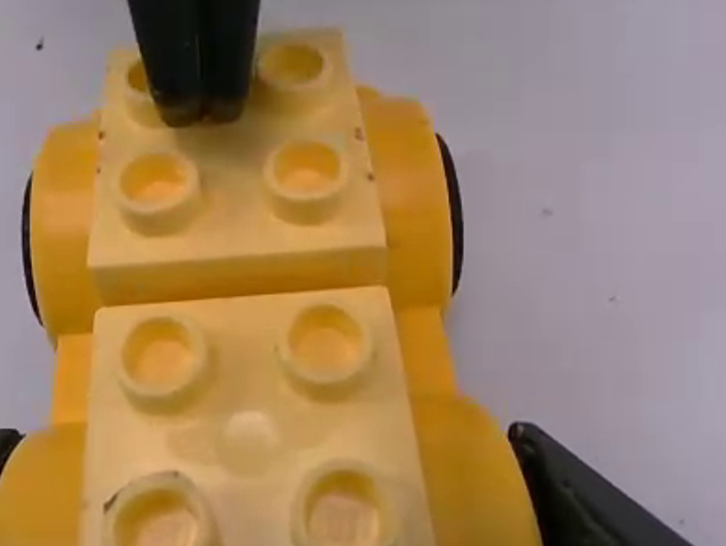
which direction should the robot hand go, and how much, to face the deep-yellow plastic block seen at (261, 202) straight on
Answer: 0 millimeters to the left; 38 millimeters up
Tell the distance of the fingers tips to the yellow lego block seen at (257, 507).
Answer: 32 millimeters
